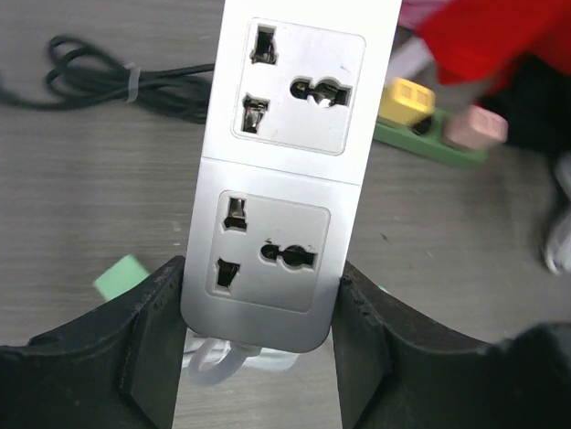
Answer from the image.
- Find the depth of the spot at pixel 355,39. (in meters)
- Looks like 0.111 m.
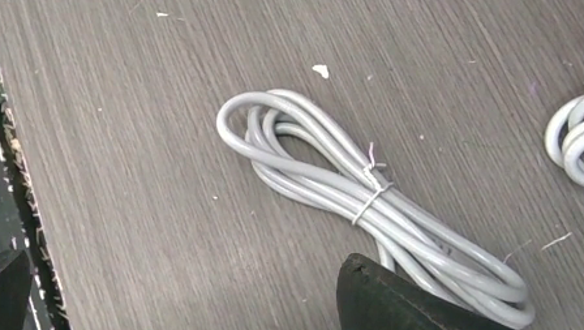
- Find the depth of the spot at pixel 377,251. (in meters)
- Looks like 0.316 m.
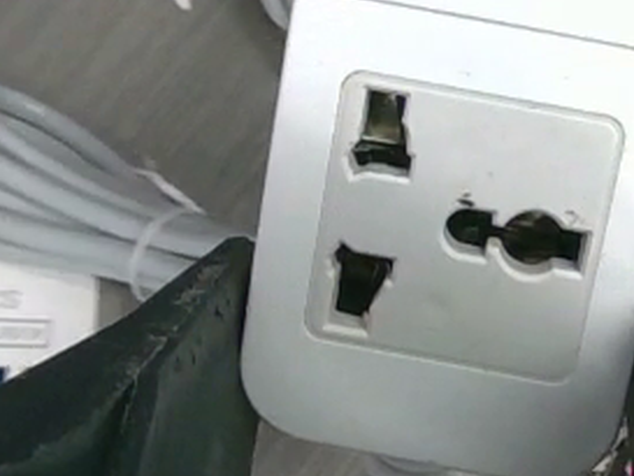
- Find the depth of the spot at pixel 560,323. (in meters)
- Looks like 0.120 m.
